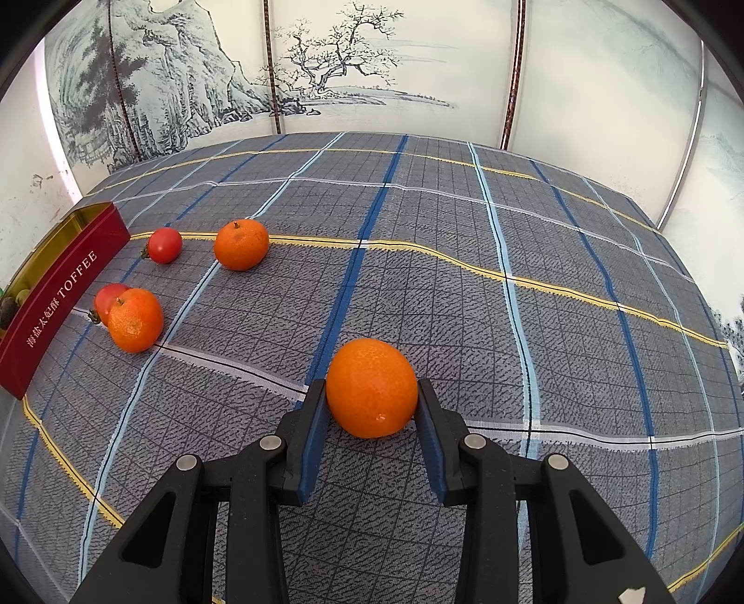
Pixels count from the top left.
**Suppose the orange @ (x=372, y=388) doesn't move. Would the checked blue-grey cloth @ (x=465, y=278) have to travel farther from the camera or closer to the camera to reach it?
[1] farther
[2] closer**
2

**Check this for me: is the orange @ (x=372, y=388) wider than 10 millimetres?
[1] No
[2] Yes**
2

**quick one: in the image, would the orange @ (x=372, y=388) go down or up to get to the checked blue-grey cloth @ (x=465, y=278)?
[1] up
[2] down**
1

